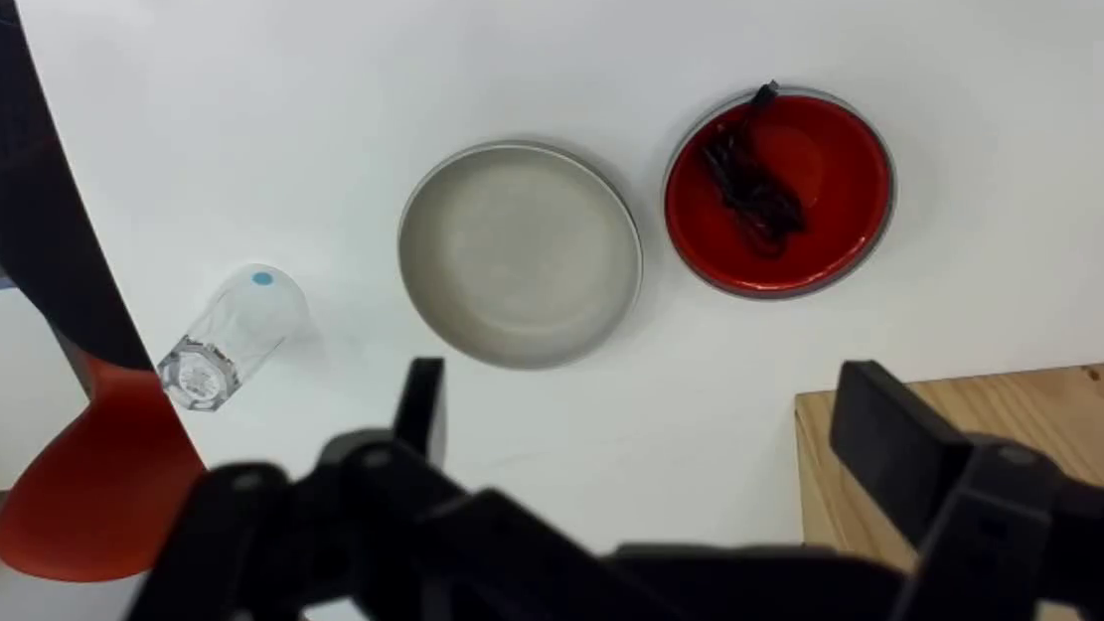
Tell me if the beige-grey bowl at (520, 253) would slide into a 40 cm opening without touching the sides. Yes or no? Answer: yes
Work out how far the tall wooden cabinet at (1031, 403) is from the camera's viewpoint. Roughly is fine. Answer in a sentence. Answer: It's roughly 64 cm from the lens.
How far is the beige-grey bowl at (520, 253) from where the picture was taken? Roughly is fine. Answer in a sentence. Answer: The camera is 69 cm from the beige-grey bowl at (520, 253).
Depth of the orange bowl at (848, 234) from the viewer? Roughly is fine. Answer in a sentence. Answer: Its depth is about 58 cm.
